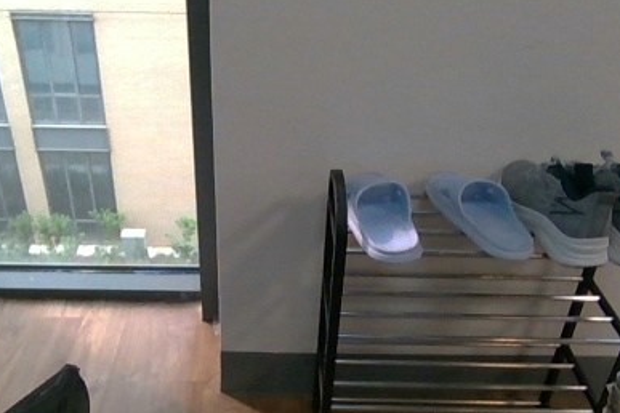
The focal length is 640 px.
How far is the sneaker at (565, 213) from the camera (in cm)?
80.7
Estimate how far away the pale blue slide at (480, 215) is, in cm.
90.5
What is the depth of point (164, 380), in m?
1.31
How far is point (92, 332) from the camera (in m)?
1.44
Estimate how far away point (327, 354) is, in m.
1.00
